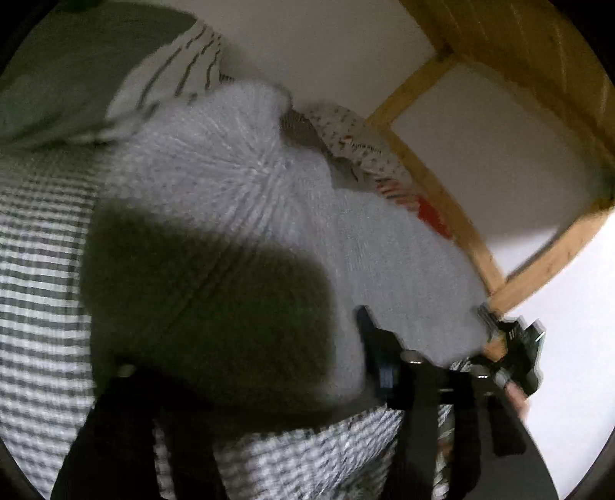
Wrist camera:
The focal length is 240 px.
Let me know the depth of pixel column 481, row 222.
0.757 m
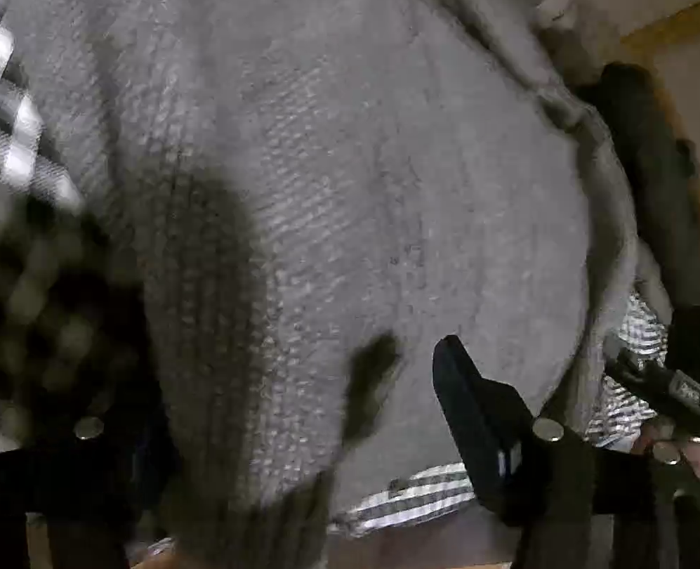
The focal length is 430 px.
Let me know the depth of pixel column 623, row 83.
0.523 m
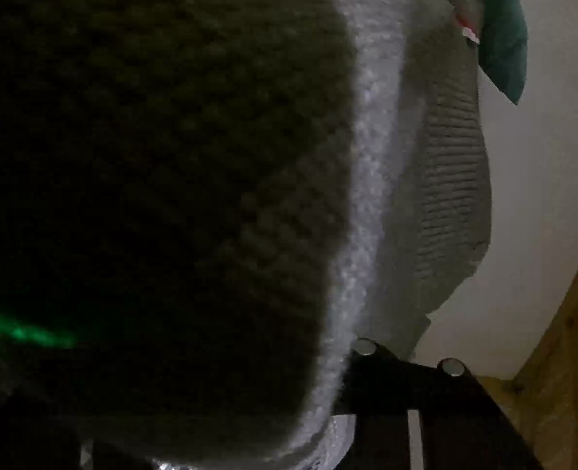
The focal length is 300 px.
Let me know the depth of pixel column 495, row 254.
0.974 m
